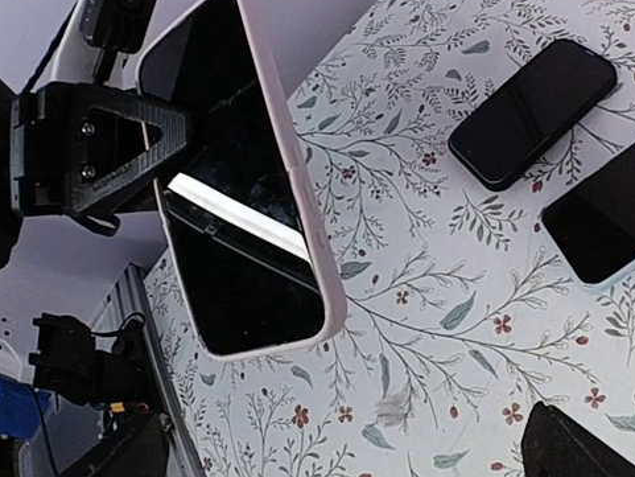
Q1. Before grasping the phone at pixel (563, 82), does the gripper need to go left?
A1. No

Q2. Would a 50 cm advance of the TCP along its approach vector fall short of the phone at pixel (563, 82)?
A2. No

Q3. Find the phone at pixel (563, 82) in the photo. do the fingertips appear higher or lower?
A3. Lower

